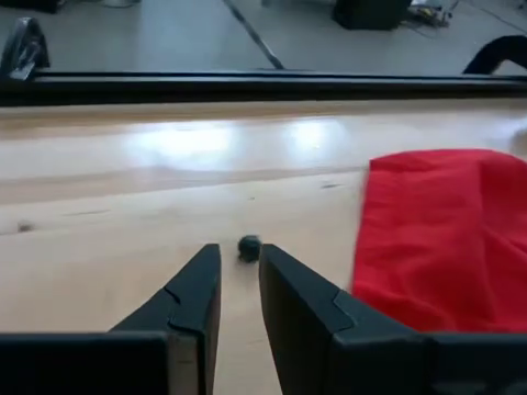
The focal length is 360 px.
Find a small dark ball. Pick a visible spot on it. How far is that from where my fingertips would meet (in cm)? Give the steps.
Where the fingertips would meet: pixel (246, 262), depth ≈ 11.0 cm
Small dark ball: pixel (248, 245), depth ≈ 19.4 cm
Forward = object depth - fingertip depth = 19.4 - 11.0 = 8.4 cm
Right of the fingertips ≈ 0.9 cm
Down from the fingertips ≈ 0.5 cm
Total distance = sqrt(forward^2 + right^2 + down^2) = sqrt(8.4^2 + 0.9^2 + 0.5^2) = 8.5 cm
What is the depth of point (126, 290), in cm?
17.5
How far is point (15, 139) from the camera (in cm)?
23.3
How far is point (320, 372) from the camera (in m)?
0.06
